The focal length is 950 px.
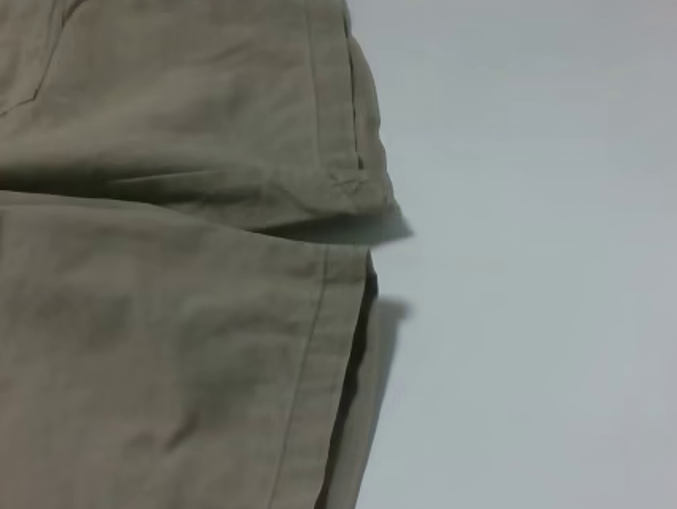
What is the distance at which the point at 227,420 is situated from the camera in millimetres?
422

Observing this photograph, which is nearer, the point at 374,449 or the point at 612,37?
the point at 374,449

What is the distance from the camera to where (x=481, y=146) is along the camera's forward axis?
55.8cm

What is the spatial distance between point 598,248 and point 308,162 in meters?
0.16

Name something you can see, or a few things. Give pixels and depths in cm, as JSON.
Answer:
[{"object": "hems", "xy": [336, 284], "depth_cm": 45.4}]

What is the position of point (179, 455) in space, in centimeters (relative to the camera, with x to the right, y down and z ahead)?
(-6.9, 8.7, 41.1)

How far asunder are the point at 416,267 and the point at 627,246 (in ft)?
0.36

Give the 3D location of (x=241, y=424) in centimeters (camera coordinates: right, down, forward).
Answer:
(-4.3, 7.5, 42.1)

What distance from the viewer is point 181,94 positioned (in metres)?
0.56

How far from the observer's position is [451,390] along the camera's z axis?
439 mm

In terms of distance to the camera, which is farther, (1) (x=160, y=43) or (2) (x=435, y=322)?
(1) (x=160, y=43)

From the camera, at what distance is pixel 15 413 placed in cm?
42.1

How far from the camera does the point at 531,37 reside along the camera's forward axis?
63.3cm

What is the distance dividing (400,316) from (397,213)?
0.238ft

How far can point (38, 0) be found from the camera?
2.058 feet

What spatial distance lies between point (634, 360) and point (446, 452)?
4.10 inches

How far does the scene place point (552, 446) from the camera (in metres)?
0.42
